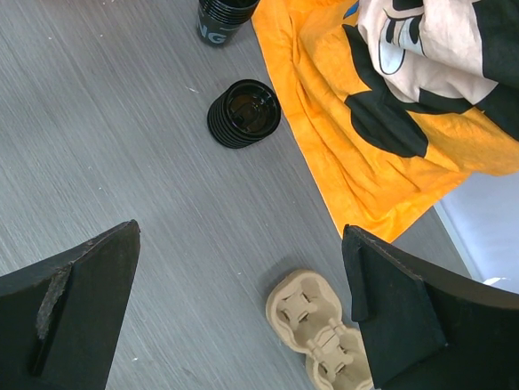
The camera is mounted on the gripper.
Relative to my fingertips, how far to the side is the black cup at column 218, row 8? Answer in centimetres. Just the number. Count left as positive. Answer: 3.8
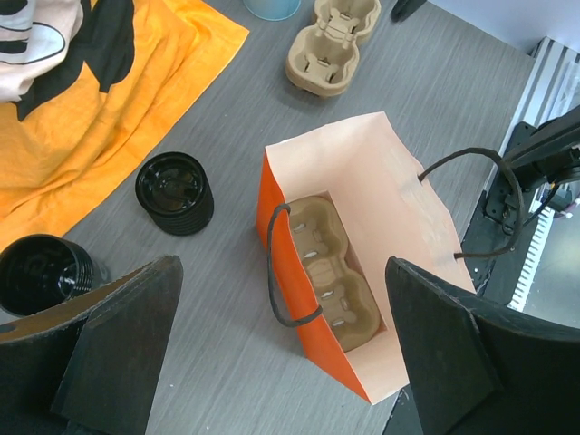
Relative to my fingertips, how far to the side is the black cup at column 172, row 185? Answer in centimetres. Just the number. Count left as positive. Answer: 14.9
